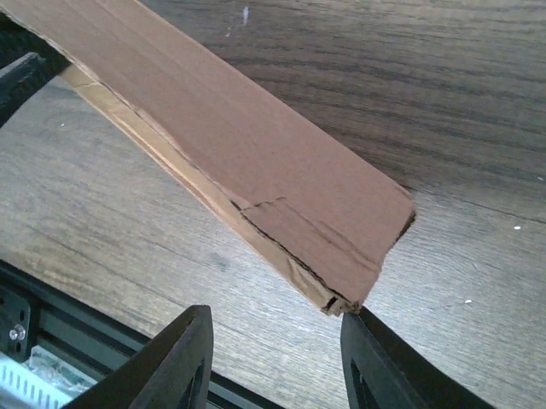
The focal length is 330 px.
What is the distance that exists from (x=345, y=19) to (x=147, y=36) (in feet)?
0.413

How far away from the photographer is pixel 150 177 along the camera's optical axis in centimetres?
26.5

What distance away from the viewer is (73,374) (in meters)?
0.312

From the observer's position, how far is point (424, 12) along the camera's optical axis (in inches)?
7.35

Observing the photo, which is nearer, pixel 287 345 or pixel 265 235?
pixel 265 235

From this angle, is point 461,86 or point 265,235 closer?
point 265,235

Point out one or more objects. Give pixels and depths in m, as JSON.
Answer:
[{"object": "black frame rail", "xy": [51, 324], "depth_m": 0.321}, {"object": "box", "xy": [248, 163], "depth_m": 0.106}]

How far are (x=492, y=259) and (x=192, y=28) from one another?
247 mm

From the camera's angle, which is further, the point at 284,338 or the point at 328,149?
the point at 284,338

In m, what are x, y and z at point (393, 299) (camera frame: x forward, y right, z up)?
(0.206, 0.076, -0.059)

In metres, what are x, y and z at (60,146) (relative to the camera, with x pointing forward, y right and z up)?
(0.298, -0.191, 0.053)

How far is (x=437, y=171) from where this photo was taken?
0.628 feet

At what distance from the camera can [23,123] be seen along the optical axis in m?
0.312

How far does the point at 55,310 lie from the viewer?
319 mm

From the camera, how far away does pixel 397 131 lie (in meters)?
0.197

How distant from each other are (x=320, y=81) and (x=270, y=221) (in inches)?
5.75

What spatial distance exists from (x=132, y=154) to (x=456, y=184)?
0.234 meters

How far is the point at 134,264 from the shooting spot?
0.279 m
